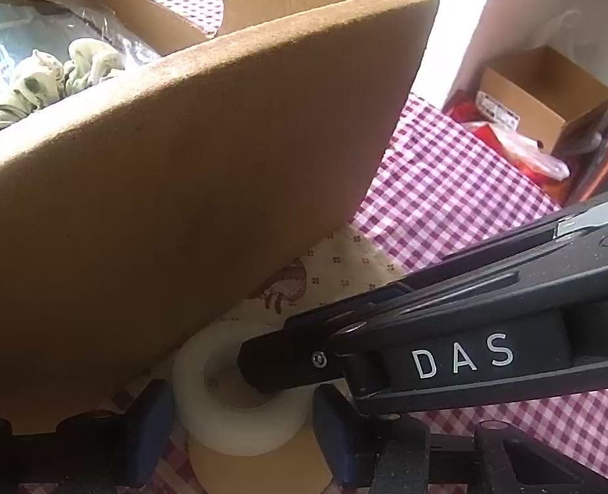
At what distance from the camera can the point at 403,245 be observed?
23.4cm

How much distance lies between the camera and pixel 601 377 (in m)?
0.07

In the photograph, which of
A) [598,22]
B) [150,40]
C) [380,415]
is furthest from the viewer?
[598,22]

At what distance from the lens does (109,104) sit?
0.08m

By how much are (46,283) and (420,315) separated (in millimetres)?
76

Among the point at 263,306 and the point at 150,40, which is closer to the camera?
the point at 263,306

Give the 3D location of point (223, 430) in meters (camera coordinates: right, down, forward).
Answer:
(-0.026, 0.061, 0.155)

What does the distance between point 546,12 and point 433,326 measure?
1.21 meters

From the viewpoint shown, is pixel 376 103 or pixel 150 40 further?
pixel 150 40

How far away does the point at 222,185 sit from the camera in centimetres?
12.4

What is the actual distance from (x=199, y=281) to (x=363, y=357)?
6.9 centimetres

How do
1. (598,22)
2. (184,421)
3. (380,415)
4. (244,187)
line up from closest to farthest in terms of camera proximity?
(380,415)
(244,187)
(184,421)
(598,22)

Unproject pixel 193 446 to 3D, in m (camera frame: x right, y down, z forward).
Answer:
(-0.036, 0.067, 0.153)

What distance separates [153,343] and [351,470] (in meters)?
0.08

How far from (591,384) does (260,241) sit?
11.8cm

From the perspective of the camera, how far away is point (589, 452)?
0.19 meters

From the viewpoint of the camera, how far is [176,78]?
8.8 cm

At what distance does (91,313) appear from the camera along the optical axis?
114 millimetres

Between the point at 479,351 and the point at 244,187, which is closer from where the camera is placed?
the point at 479,351

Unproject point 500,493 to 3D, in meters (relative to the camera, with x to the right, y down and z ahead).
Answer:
(0.032, 0.038, 0.067)

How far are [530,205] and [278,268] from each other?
171 mm

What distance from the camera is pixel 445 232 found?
0.25 metres

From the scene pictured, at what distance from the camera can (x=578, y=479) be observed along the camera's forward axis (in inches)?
2.65
